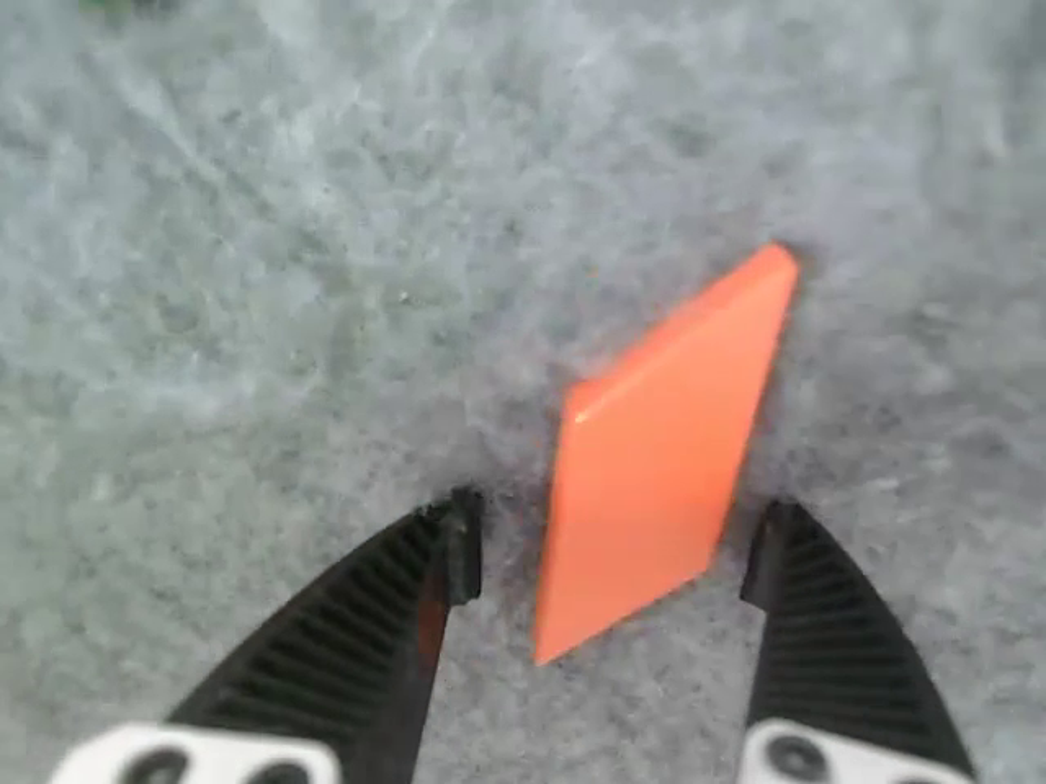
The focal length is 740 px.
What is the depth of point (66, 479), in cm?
12.0
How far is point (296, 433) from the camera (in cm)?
11.6
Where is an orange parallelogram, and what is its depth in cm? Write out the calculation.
Pixel: (662, 449)
Edges: (560, 424), (737, 477)
Apparent size = √((737 − 560)² + (477 − 424)²) = 185 px
True size ≈ 2.8 cm
Depth = focal length × true size ÷ apparent size = 740 × 2.8 ÷ 185 = 11.2 cm
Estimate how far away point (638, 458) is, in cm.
11.2
